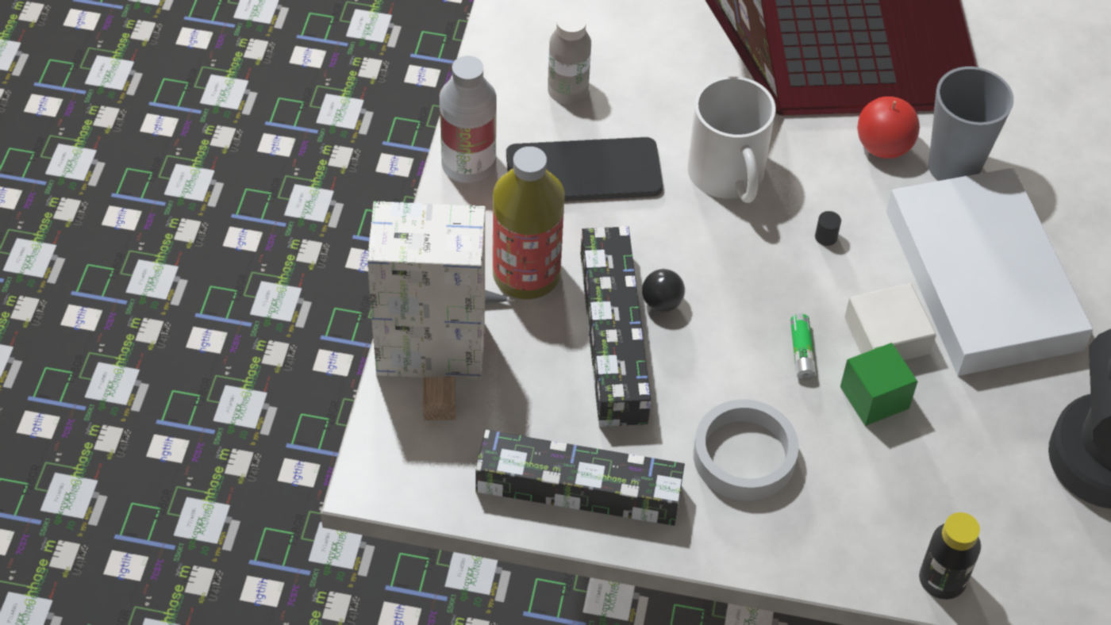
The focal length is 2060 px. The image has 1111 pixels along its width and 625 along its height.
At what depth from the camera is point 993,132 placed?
2013 millimetres

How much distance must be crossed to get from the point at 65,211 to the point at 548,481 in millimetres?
1534

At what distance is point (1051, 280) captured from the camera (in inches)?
77.92

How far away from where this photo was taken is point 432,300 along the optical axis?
6.020 ft

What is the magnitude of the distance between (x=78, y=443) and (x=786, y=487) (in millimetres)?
1349

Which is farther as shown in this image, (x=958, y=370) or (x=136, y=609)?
(x=136, y=609)

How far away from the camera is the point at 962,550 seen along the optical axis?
5.766 feet

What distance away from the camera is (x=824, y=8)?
2.211 metres

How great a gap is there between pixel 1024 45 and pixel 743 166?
0.387m

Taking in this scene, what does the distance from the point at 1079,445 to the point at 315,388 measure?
1367 mm

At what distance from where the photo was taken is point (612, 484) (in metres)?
1.829

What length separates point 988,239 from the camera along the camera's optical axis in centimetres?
200.6

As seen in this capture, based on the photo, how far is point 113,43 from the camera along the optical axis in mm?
3341

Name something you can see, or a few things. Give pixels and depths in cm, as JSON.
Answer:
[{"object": "battery", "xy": [802, 347], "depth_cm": 194.8}, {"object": "box", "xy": [579, 477], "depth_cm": 183.2}]

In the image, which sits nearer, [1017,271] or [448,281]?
[448,281]

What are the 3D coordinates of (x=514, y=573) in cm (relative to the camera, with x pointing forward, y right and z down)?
(280.2, -5.5, 35.5)

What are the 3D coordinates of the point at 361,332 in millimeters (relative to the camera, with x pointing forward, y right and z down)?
(3025, -284, 30)
